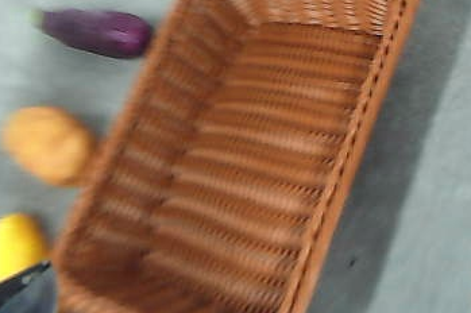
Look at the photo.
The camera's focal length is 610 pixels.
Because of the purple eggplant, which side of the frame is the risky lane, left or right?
left

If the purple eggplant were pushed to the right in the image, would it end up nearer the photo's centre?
yes

